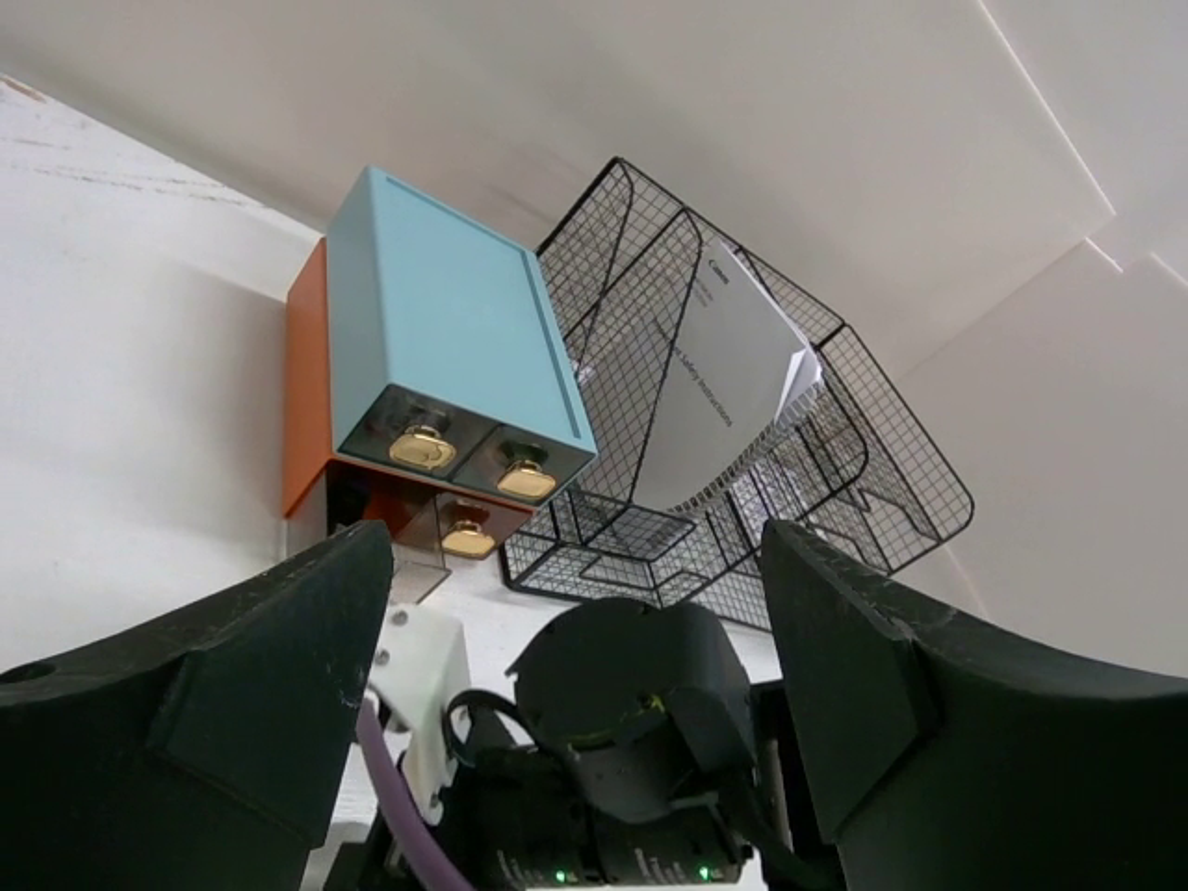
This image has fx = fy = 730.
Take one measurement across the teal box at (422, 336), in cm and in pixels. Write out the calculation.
Real span ≈ 17.4 cm
Edge pixels: (329, 339), (559, 332)
Apparent span = sqrt((559 - 329)^2 + (339 - 332)^2) = 230 px
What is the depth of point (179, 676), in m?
0.076
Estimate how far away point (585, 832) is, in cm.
26.8
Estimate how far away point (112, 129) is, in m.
0.601
